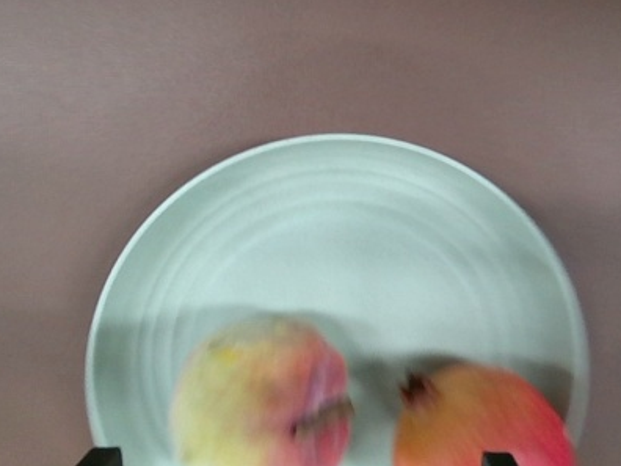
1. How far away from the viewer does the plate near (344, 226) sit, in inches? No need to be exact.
about 11 in
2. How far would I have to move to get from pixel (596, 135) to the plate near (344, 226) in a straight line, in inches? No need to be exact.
about 5 in
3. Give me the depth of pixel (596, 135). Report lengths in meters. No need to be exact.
about 0.29 m
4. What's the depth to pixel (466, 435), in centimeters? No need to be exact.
about 25 cm
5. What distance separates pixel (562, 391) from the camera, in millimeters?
about 288 mm
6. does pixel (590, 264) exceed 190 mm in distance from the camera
yes
